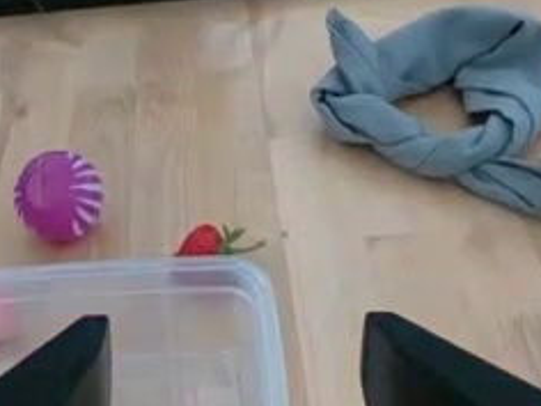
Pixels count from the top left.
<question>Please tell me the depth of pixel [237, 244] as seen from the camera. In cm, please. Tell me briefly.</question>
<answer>Along the camera's viewing axis, pixel [237, 244] is 44.7cm out.</answer>
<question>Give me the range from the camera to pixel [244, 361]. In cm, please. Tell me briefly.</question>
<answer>Pixel [244, 361] sits 38.3cm from the camera.</answer>
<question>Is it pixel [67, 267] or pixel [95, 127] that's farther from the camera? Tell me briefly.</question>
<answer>Between pixel [67, 267] and pixel [95, 127], the greater distance from the camera belongs to pixel [95, 127].</answer>
